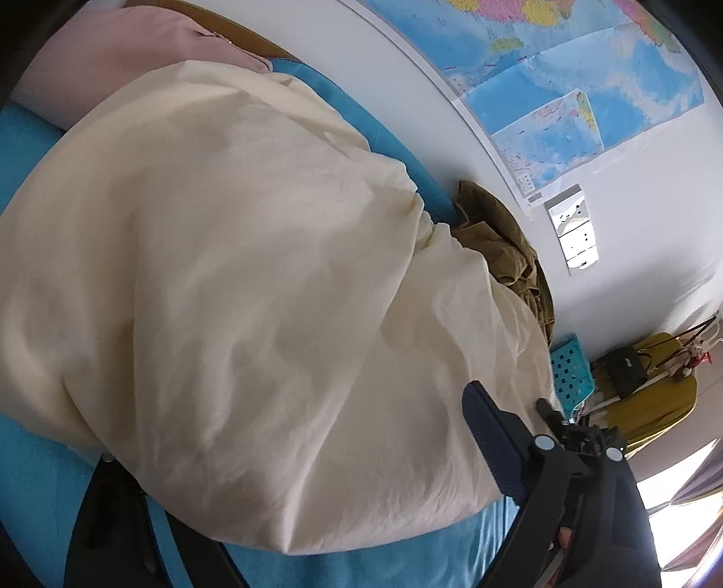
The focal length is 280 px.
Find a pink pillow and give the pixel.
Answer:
(118, 49)

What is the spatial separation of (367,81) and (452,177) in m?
0.195

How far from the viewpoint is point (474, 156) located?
0.345 meters

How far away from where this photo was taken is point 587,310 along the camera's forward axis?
64.1cm

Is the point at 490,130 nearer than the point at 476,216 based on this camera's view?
Yes

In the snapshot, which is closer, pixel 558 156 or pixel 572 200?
pixel 558 156

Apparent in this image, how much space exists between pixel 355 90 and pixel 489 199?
24.8 cm

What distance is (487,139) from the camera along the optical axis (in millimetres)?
318

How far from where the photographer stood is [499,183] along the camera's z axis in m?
0.377

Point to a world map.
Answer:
(578, 91)

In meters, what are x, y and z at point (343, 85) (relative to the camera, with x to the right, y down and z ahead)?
(-0.027, -0.285, 0.272)

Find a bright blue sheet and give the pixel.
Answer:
(406,561)

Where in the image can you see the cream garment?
(235, 281)

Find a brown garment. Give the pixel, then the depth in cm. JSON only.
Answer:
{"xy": [502, 239], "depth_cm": 35.9}

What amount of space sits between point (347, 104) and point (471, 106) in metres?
0.165

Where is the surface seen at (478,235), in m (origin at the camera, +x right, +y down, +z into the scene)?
(0.157, -0.099, 0.351)

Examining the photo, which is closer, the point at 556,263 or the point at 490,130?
the point at 490,130

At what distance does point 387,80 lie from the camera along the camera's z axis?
0.264 meters

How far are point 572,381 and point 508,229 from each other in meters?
0.652

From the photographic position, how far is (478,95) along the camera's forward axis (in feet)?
0.861

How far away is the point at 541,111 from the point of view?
258 millimetres

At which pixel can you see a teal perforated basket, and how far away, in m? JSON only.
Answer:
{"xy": [569, 375], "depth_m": 0.695}

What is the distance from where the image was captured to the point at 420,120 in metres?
0.311
